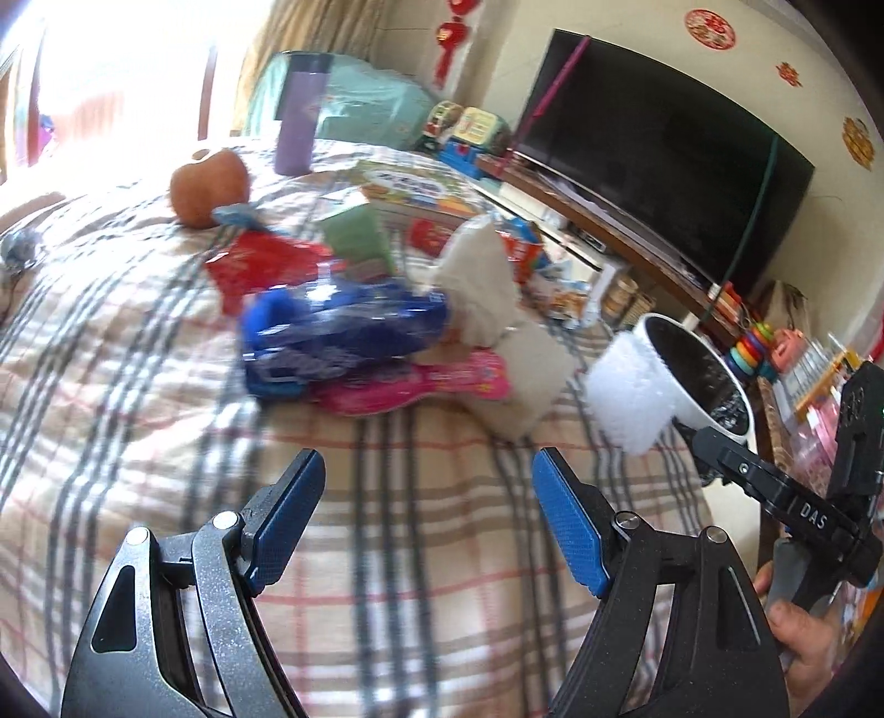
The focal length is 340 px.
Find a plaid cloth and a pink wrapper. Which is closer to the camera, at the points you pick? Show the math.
Plaid cloth: pixel (387, 553), depth ≈ 13.3 cm
Pink wrapper: pixel (409, 380), depth ≈ 17.3 cm
Compare the depths: 13.3 < 17.3
Closer: plaid cloth
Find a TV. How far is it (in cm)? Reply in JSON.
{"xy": [662, 150], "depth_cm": 86.9}
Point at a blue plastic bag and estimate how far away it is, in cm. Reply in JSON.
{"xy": [342, 331], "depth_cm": 14.5}
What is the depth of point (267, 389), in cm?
14.6
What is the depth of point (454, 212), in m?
0.370
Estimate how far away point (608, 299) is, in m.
1.135
